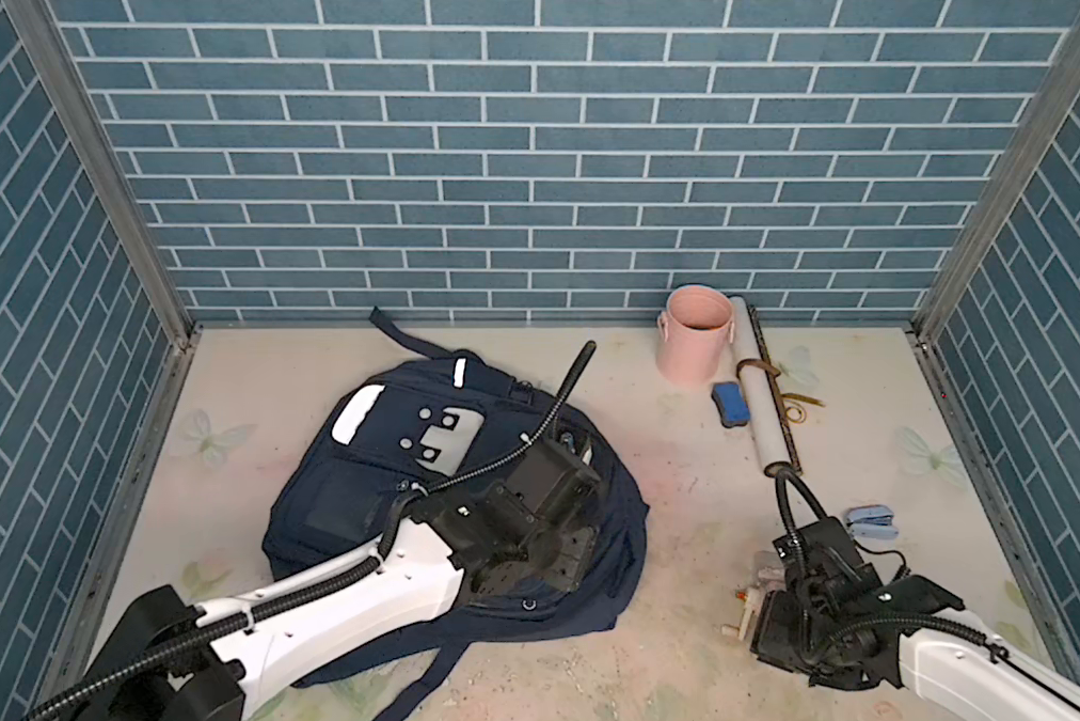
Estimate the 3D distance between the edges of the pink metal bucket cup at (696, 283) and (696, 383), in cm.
14.8
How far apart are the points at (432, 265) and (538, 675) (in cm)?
61.6
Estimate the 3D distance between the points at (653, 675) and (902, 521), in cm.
39.9
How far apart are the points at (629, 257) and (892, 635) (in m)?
0.711
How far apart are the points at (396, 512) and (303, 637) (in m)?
0.123
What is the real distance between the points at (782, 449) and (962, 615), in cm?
47.4
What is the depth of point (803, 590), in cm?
70.8
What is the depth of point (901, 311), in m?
1.271
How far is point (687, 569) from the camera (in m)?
0.976
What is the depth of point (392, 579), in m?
0.532
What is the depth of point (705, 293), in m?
1.146
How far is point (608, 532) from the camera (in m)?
0.934
